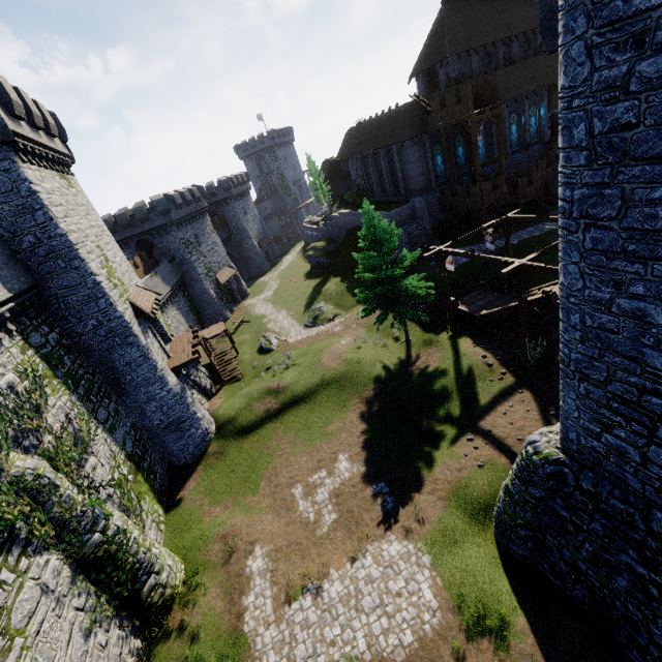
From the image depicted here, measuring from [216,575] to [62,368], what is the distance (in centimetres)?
1248

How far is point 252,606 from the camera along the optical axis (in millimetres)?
13305

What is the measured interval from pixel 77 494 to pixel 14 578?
3.17m

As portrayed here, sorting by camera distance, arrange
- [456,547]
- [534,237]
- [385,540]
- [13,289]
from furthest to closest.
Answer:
[534,237] > [13,289] > [385,540] > [456,547]

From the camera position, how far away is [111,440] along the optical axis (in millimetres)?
17703

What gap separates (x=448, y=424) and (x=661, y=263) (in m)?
14.8

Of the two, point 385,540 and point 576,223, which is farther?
point 385,540

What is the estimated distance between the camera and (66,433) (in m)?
13.9

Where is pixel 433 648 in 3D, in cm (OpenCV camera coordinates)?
(330, 1016, 1061)

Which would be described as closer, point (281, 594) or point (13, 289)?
point (281, 594)

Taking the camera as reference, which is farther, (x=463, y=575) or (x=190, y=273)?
(x=190, y=273)

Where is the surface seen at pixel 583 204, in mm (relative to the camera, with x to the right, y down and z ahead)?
(4522, -2265, 5918)

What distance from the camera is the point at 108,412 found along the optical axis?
61.6 ft

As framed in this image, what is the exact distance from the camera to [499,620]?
1055 cm

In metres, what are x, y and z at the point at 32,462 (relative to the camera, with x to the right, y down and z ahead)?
(-10.41, 4.60, 11.55)

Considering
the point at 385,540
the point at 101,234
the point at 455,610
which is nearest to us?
the point at 455,610

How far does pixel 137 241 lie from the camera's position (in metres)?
41.9

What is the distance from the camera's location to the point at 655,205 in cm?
503

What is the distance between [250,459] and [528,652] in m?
16.4

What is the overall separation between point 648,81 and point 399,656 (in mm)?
15374

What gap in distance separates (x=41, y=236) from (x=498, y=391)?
25570mm

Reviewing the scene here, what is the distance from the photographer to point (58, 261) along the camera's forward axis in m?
17.4

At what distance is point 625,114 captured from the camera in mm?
4859
